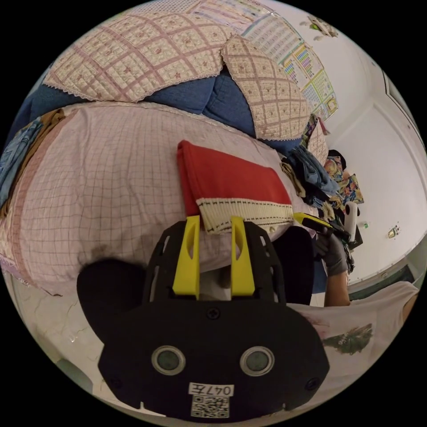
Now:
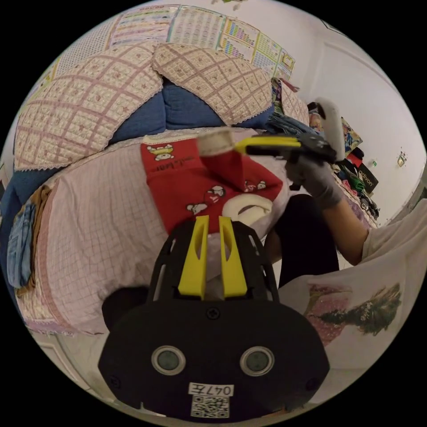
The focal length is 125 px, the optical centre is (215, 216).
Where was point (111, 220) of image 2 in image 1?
[125, 176]
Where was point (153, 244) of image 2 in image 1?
[167, 221]
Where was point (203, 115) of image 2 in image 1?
[241, 118]
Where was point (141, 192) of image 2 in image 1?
[167, 161]
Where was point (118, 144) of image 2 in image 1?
[152, 104]
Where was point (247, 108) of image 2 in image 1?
[280, 130]
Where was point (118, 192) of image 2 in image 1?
[141, 149]
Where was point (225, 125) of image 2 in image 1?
[254, 136]
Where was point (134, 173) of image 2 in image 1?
[163, 139]
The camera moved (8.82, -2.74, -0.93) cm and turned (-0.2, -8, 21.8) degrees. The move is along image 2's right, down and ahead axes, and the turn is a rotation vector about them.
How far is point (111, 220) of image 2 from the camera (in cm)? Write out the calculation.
Same point in image 1: (125, 176)
Lens distortion: too large to triangulate
Estimated depth ≈ 26.2 cm
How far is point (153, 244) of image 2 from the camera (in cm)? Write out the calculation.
Same point in image 1: (167, 221)
Lens distortion: too large to triangulate
Estimated depth ≈ 26.2 cm
